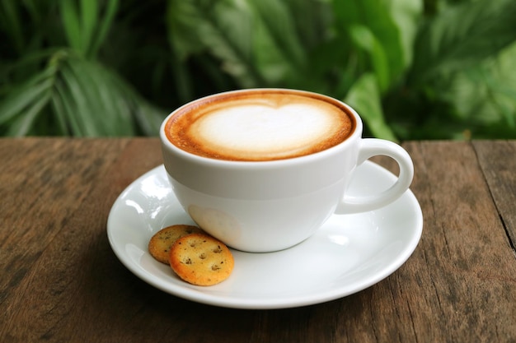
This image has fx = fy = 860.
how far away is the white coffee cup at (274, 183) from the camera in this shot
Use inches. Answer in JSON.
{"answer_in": 15.4}

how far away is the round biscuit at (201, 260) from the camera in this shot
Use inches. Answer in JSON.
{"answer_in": 15.7}

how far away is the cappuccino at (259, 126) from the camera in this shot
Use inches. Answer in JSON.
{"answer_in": 16.8}

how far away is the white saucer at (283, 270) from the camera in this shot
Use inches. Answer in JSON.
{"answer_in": 16.1}

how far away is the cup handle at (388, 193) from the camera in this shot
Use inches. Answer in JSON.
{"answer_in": 17.1}

